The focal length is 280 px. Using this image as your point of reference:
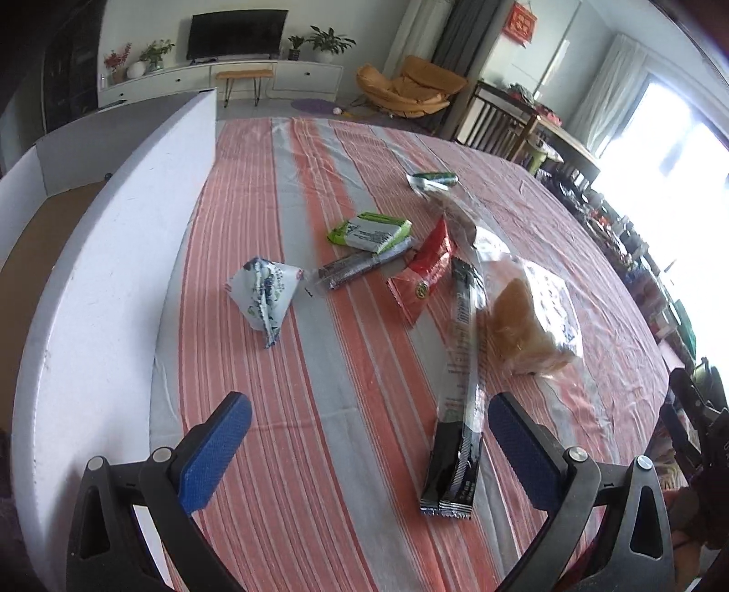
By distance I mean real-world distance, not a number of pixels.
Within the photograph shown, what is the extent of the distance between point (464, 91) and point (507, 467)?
266.8 centimetres

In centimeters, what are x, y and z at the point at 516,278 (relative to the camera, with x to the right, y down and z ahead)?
(12.9, -2.9, 21.9)

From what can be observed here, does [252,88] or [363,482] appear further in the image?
[252,88]

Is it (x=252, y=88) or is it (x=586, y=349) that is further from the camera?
(x=252, y=88)

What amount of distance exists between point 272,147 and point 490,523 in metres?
0.47

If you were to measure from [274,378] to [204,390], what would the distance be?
4.6cm

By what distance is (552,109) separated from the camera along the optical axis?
1.98m

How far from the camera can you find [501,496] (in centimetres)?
15.2

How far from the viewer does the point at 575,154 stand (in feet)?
6.81

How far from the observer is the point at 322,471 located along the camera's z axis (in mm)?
140

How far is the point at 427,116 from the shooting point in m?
2.04

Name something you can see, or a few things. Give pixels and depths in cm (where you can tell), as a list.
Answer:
- long black stick packet (456,401): 18.2 cm
- red packet (426,273): 21.4 cm
- white box (114,273)
- blue-white pouch (267,292): 15.7 cm
- dark grey stick (360,269): 21.8 cm
- small green tube (433,179): 34.2 cm

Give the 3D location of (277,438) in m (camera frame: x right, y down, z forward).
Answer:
(-0.052, 0.072, 0.144)

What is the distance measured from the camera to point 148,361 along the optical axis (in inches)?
5.22

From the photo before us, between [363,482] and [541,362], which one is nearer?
[363,482]

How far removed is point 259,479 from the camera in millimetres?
127

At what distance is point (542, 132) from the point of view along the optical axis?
6.674 feet

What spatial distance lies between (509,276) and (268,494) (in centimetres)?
31.2
